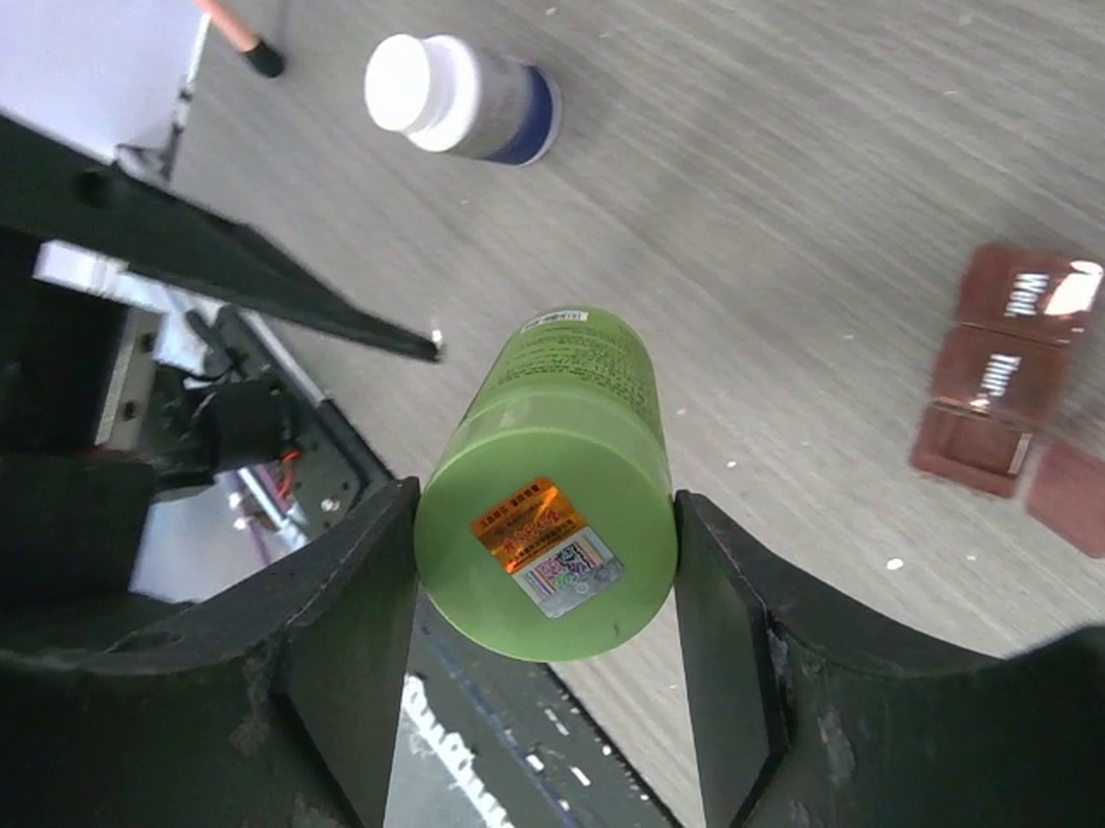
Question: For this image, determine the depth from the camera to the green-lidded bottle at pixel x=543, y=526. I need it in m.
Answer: Roughly 0.133 m.

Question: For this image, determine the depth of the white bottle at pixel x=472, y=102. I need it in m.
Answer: Roughly 0.327 m.

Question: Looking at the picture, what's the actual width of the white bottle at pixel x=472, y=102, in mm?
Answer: About 46 mm.

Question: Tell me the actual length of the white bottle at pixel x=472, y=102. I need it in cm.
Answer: around 9.4 cm

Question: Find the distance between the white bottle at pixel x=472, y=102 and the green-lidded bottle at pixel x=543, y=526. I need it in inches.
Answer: About 9.9 in, straight-line.

